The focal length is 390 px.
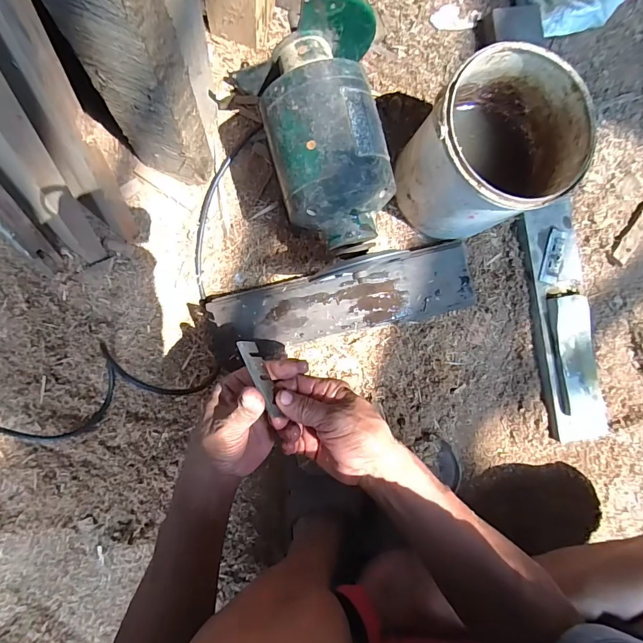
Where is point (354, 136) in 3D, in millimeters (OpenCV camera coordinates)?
(34, -189, 396)

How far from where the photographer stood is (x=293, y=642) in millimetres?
240

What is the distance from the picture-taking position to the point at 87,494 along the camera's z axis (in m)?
0.543

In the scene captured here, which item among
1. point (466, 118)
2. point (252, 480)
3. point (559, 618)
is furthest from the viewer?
point (252, 480)

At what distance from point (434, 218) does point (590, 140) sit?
18.5 centimetres

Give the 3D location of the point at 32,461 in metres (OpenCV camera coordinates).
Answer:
(-0.395, 0.191, 0.530)

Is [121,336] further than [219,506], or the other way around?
[121,336]

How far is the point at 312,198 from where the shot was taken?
40.6 cm

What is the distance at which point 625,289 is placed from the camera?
24.43 inches

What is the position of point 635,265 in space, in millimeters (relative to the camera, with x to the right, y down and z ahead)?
(502, -90, 620)

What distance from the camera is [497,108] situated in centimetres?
52.2

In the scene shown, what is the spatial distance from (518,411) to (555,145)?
0.376 meters

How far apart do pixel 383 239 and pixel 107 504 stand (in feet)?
1.810

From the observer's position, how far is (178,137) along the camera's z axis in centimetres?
45.8

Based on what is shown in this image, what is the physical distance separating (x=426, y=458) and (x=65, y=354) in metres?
0.543

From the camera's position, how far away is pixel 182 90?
422 millimetres

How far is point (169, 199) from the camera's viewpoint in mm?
558

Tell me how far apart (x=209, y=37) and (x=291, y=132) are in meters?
0.322

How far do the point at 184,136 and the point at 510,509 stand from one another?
2.270 ft

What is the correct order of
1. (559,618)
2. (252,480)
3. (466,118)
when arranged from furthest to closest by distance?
(252,480)
(466,118)
(559,618)

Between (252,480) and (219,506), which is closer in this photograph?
(219,506)

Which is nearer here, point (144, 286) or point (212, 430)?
point (212, 430)

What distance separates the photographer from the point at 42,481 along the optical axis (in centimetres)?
53.0
